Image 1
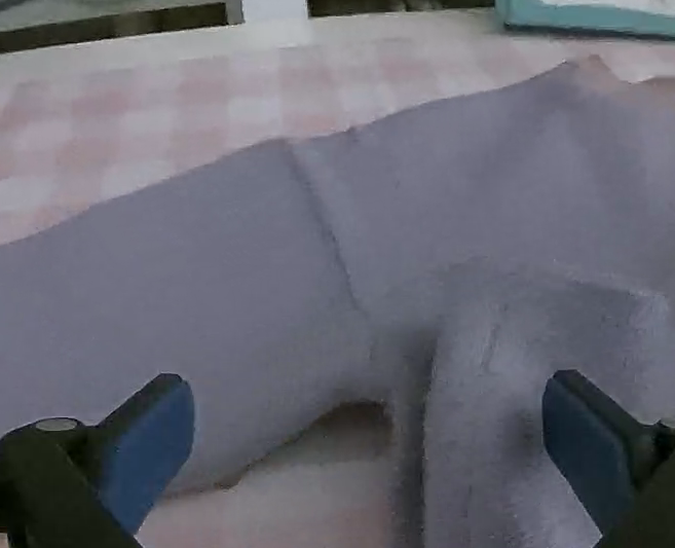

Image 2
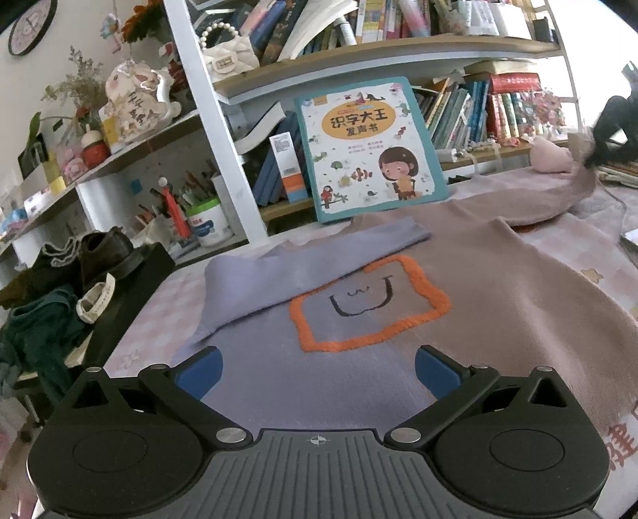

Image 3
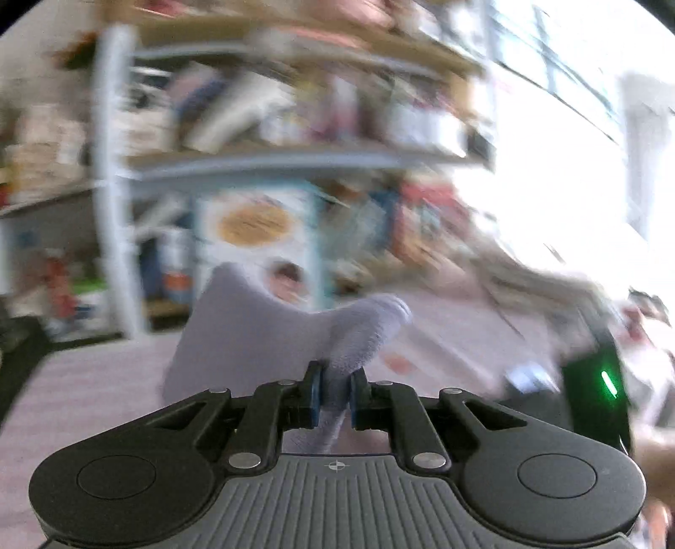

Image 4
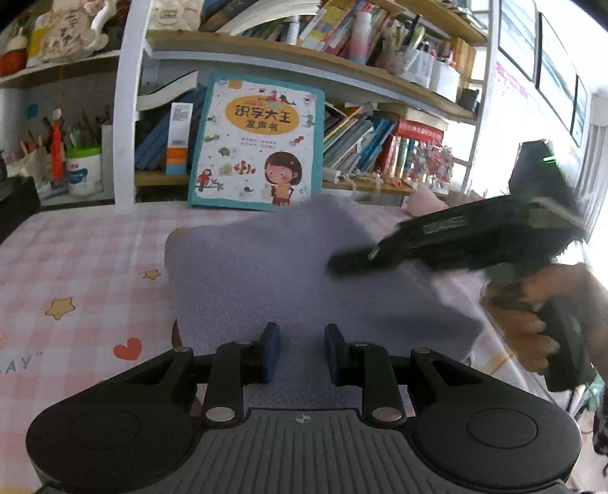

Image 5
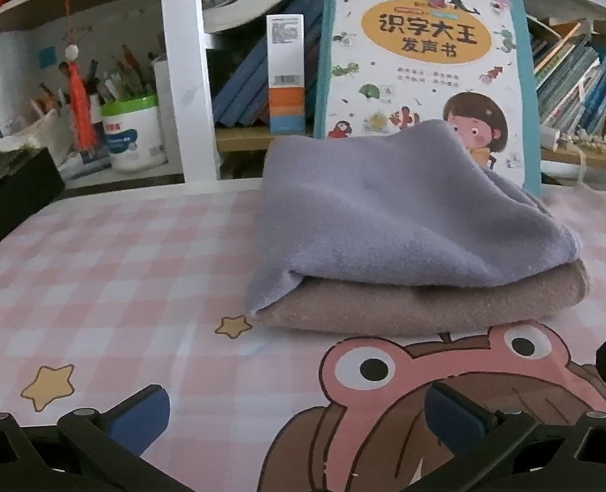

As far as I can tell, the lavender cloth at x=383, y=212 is 20.9 centimeters from the camera.
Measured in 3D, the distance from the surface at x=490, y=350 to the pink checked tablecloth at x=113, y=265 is 26.7 centimeters.
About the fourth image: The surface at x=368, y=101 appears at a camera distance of 75.8 centimeters.
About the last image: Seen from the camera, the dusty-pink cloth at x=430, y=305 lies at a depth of 19.5 centimeters.
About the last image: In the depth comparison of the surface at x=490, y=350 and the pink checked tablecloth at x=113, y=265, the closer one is the surface at x=490, y=350.
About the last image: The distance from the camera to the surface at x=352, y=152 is 29.0 centimeters.
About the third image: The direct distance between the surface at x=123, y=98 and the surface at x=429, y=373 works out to 65.8 centimeters.
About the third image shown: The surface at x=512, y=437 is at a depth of 6.2 centimeters.
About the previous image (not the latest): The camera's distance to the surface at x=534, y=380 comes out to 20.2 centimeters.
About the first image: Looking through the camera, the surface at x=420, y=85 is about 37.1 centimeters away.
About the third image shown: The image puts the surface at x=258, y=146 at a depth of 55.1 centimeters.
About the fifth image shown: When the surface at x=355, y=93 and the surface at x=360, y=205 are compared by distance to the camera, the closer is the surface at x=360, y=205.
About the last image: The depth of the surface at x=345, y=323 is 19.5 centimeters.
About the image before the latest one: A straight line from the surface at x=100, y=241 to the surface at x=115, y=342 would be 20.7 centimeters long.
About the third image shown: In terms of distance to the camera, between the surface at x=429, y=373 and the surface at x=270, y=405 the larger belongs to the surface at x=429, y=373.
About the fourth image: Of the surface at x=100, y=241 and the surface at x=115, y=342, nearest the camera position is the surface at x=115, y=342.
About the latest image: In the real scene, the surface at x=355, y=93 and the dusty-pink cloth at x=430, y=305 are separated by 27.3 centimeters, point to point.
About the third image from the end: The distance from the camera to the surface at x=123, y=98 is 37.8 centimeters.
